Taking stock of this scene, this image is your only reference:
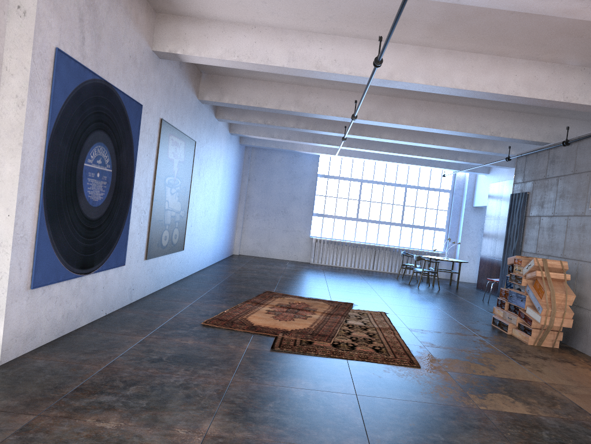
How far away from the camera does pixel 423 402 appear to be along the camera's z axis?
4.51 m

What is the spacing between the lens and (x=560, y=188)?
28.9ft

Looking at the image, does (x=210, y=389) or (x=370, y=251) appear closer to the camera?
(x=210, y=389)

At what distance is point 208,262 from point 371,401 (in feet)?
29.2

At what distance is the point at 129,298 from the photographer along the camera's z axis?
23.4 ft

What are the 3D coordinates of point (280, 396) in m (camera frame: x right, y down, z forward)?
(-0.30, 1.35, 4.21)

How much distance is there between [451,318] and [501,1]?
606 centimetres

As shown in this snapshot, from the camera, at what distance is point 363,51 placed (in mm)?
6898

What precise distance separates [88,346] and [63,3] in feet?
10.3

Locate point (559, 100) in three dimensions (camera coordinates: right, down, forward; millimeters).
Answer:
(3296, -1806, 6956)

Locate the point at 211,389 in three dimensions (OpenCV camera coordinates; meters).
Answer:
(-0.87, 1.28, 4.20)

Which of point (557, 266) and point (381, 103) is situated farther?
point (381, 103)

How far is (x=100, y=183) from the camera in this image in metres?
5.68

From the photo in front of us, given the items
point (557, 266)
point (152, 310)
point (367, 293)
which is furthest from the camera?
point (367, 293)

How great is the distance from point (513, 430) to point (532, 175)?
704cm

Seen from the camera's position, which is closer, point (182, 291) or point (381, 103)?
point (182, 291)

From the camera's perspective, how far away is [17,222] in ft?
13.7

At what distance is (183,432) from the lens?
3.34 meters

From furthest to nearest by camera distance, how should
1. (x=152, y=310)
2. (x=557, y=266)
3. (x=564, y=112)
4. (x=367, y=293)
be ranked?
(x=367, y=293) > (x=564, y=112) > (x=557, y=266) > (x=152, y=310)

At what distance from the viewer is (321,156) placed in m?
17.2

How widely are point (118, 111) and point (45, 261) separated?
2090 mm

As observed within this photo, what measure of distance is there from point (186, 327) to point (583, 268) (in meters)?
5.89

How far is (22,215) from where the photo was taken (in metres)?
4.24
